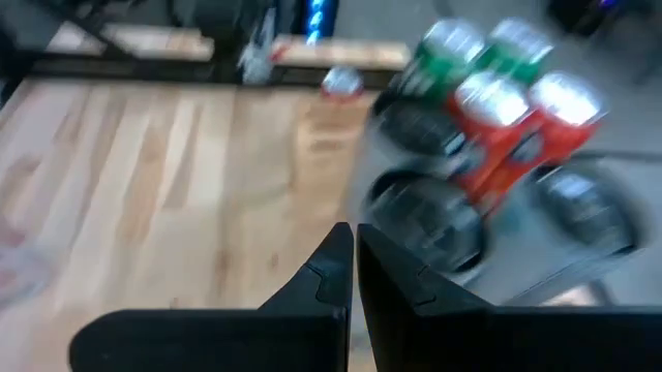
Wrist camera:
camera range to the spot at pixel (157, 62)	629 mm.
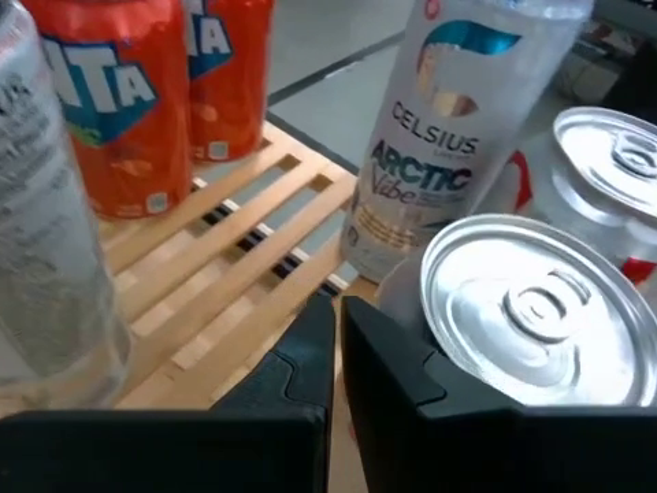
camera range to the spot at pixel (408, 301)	119 mm.
